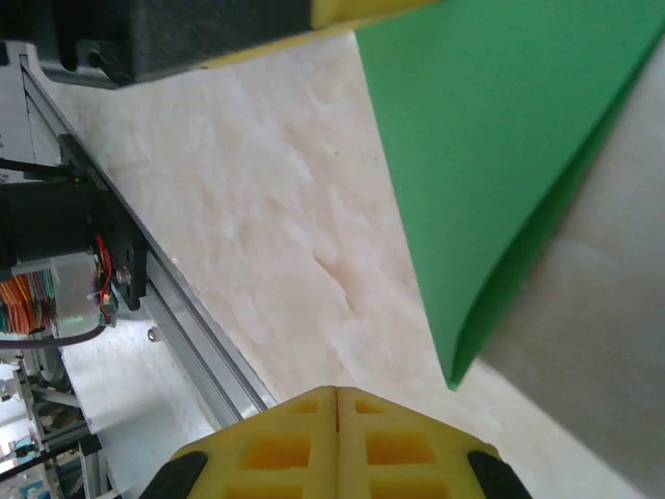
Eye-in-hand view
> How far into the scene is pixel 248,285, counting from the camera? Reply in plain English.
From where the picture was taken, pixel 248,285 is about 7.5 in away.
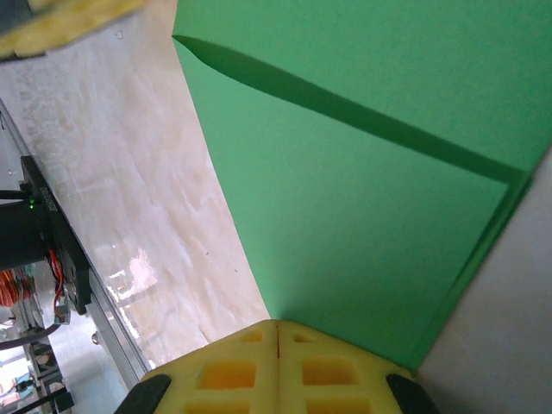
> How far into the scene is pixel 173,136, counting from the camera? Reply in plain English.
From where the picture was taken, pixel 173,136 is about 4.7 in away.
